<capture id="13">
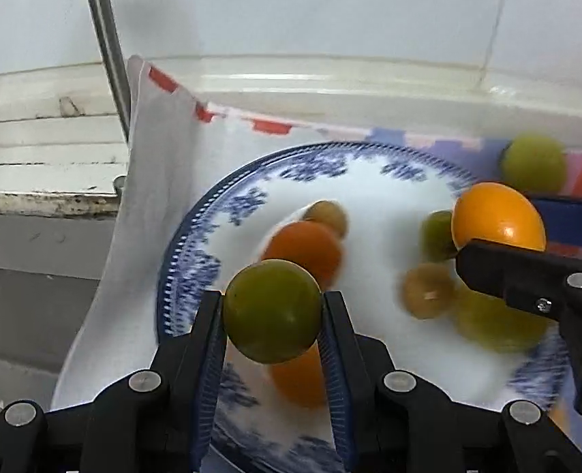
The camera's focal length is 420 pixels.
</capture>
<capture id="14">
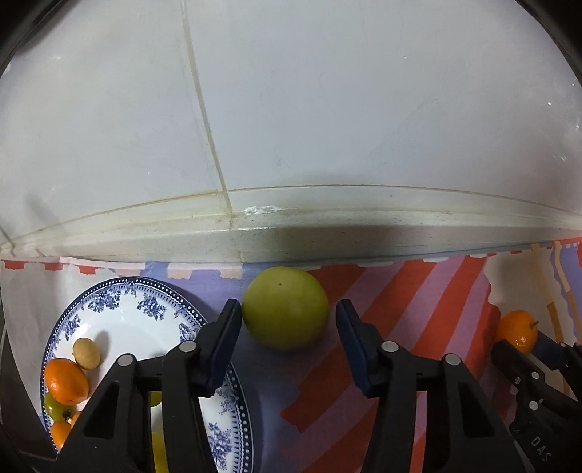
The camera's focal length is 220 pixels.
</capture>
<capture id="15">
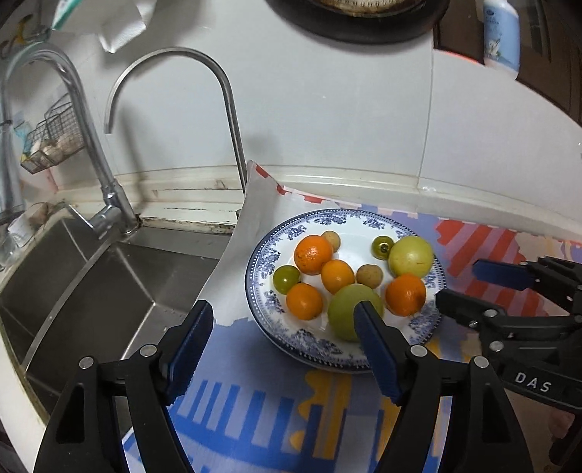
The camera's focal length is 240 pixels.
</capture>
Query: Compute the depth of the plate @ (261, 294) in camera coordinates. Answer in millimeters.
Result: Roughly 223 mm.
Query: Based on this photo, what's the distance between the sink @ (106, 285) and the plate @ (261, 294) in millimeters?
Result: Roughly 267 mm.
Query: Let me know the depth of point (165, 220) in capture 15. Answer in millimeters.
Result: Roughly 371 mm.
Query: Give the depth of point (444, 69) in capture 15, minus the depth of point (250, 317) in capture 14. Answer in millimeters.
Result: 77 mm.
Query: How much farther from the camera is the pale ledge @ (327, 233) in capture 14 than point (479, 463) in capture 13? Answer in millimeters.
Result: 69 mm.
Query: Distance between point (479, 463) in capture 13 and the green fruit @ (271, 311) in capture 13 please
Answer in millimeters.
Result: Roughly 64 mm.
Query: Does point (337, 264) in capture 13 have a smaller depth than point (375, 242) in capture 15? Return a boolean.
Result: True
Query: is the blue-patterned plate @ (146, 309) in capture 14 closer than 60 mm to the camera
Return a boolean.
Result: False
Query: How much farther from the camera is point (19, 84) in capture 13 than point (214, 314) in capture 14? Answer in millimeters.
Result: 122 mm.
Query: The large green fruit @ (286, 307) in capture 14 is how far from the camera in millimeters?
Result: Roughly 103 mm.
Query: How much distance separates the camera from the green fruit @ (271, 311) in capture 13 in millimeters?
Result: Roughly 108 mm.
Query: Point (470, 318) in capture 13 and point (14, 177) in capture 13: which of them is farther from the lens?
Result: Point (14, 177) in capture 13.
